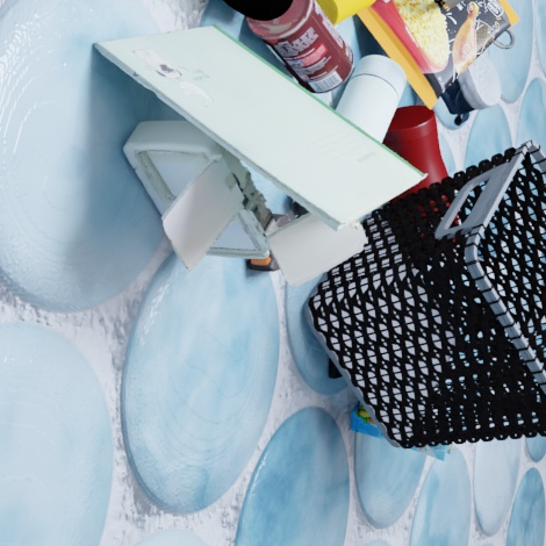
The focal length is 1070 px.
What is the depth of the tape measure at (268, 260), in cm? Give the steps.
Edge pixels: (277, 214), (260, 272)
True size: about 6.2 cm
Apparent size = sqrt((277 - 260)^2 + (272 - 214)^2) = 60 px
Depth = focal length * true size / apparent size = 1070 * 6.2 / 60 = 110.6 cm
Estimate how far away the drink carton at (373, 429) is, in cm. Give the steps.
Edge pixels: (349, 413), (443, 460)
True size: about 12.8 cm
Apparent size = sqrt((443 - 349)^2 + (460 - 413)^2) = 105 px
Depth = focal length * true size / apparent size = 1070 * 12.8 / 105 = 130.4 cm
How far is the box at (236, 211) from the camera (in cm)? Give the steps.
Edge pixels: (130, 134), (342, 262)
True size: about 20.3 cm
Apparent size = sqrt((342 - 130)^2 + (262 - 134)^2) = 248 px
Depth = focal length * true size / apparent size = 1070 * 20.3 / 248 = 87.6 cm
